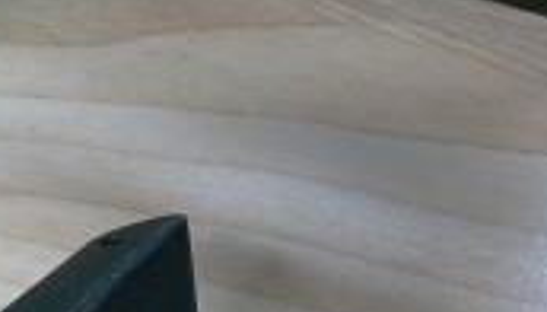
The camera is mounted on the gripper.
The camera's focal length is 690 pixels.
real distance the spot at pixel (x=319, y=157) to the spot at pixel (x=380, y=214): 2.0 cm.
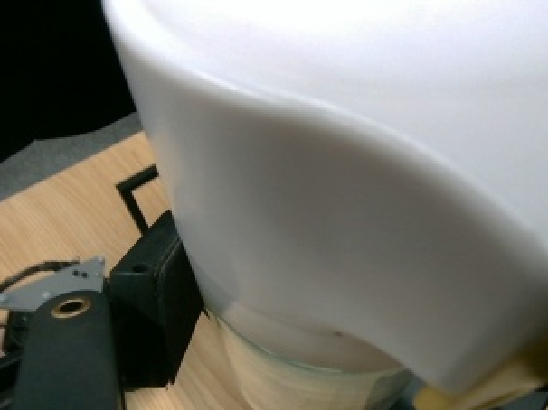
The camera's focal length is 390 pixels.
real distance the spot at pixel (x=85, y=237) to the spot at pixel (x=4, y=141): 87.2 cm.
